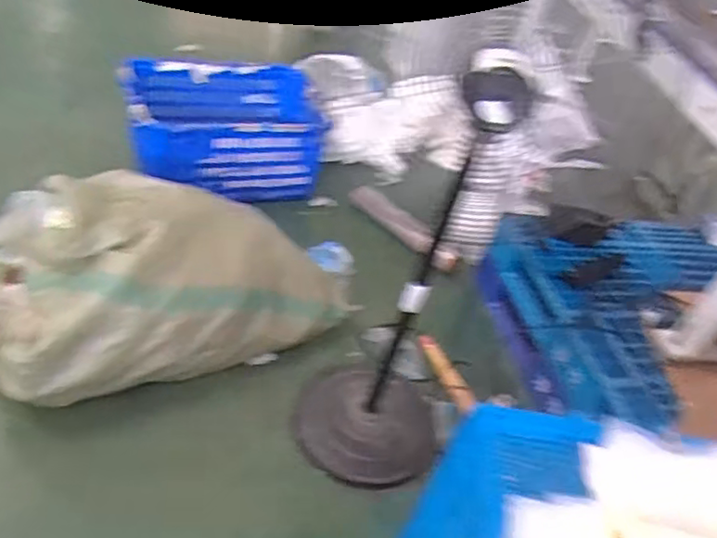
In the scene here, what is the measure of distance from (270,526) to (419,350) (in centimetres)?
67.3

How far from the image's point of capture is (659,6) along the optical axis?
76.97 inches

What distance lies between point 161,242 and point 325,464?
68.5 centimetres

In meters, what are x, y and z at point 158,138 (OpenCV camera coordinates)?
(-0.661, -0.431, 2.142)

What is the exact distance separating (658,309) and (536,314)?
0.38m

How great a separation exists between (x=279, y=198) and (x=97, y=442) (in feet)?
3.74

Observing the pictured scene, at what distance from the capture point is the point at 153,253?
150.5 centimetres

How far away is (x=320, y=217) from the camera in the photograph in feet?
8.38

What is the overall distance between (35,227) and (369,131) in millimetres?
1321

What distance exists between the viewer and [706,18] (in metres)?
1.98

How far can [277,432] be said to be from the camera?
1.68 meters

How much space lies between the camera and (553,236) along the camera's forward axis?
6.699 feet

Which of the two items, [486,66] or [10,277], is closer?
[486,66]

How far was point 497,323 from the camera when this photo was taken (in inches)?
80.92

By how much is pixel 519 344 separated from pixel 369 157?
1025mm

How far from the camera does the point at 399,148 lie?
2.63 m

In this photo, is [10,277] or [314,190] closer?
[10,277]

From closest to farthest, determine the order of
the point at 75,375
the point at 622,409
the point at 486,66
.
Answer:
the point at 486,66
the point at 75,375
the point at 622,409

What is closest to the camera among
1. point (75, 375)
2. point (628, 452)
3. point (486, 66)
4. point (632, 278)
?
point (628, 452)

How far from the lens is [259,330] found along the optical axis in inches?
67.43

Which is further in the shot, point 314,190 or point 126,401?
point 314,190

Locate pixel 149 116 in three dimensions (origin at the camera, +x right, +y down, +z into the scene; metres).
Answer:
(-0.670, -0.491, 2.086)

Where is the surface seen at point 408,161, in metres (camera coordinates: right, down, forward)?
(0.213, -0.453, 2.677)
